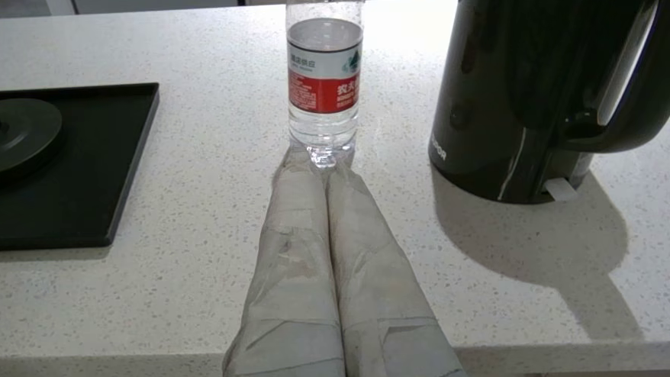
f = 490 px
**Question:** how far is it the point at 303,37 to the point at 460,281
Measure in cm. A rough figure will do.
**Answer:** 22

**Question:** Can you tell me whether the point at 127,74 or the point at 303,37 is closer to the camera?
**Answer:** point at 303,37

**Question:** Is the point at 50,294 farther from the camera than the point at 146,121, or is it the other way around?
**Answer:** point at 146,121

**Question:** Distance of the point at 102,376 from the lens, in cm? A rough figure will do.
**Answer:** 32

